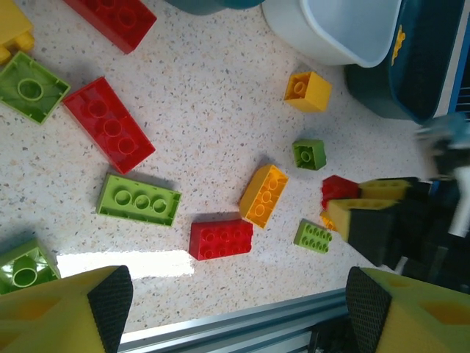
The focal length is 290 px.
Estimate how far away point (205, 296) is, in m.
0.30
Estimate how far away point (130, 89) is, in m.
0.23
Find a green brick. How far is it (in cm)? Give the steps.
Position in the image: (33, 91)
Opposite edges: (14, 109), (44, 67)
Size in pixels = √((44 - 14)² + (109 - 67)²) = 52 px
Actual size ≈ 3.1 cm
Depth = focal length × actual size / size in pixels = 290 × 3.1 / 52 = 17.3 cm
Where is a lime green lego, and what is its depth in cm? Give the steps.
Position in the image: (312, 237)
Opposite edges: (309, 249), (318, 227)
Size in pixels = √((318 - 309)² + (249 - 227)²) = 24 px
Actual size ≈ 3.1 cm
Depth = focal length × actual size / size in pixels = 290 × 3.1 / 24 = 37.5 cm
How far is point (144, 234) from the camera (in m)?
0.25
